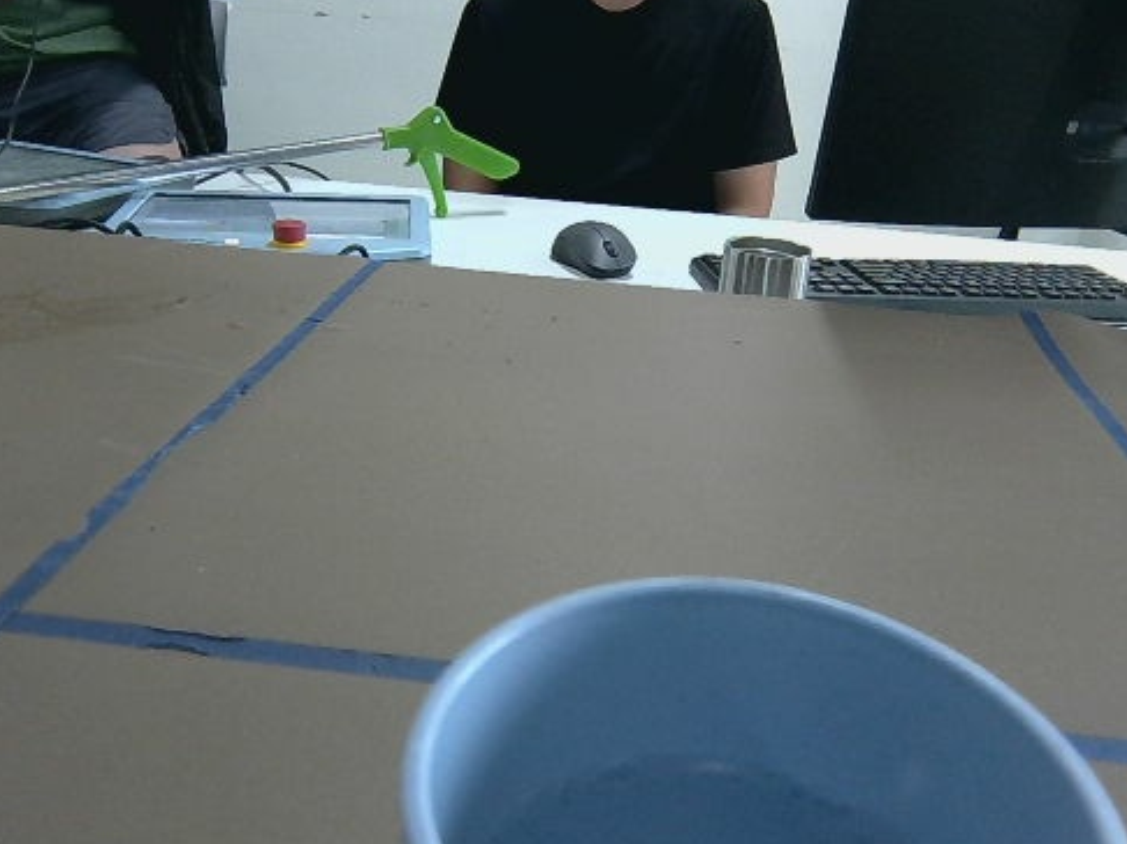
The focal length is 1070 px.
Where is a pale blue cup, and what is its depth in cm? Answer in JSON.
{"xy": [759, 777], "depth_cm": 15.8}
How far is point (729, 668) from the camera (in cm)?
15.4
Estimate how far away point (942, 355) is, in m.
0.585
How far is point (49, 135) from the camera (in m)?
1.544
